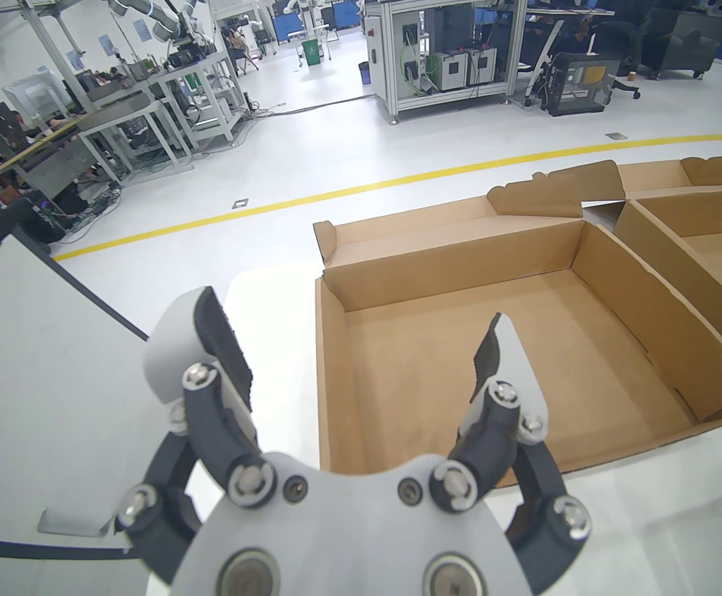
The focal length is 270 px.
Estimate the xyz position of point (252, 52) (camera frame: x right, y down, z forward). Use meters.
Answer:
(-2.109, -5.334, 5.450)

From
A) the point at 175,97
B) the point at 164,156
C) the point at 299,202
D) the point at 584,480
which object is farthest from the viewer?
the point at 164,156

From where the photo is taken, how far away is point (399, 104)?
2.519 metres

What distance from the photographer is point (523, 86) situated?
2628mm

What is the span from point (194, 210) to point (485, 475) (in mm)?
2705

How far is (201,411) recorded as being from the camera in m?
0.074

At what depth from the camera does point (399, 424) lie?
0.826 feet

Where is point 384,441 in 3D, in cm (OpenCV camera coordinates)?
(3.1, 12.8, 24.5)

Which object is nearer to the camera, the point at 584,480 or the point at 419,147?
the point at 584,480

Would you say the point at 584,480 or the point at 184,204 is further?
the point at 184,204

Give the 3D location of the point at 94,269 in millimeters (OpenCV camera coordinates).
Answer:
(-1996, -248, 1987)

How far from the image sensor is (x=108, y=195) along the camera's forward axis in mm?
2971

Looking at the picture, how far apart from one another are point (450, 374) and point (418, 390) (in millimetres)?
37

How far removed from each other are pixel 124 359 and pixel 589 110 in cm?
358.0

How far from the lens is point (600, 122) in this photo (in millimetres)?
2073

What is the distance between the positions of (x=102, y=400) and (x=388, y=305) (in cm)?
50.4

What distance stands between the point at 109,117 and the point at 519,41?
400.7cm

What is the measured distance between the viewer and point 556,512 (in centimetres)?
6.1

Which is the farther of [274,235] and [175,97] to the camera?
[175,97]

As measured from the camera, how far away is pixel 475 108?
259.6cm

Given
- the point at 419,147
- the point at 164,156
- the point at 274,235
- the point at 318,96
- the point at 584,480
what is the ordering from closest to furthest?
the point at 584,480 < the point at 274,235 < the point at 419,147 < the point at 164,156 < the point at 318,96

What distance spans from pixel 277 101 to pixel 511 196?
4630 millimetres

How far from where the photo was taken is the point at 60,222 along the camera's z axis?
2.588 metres
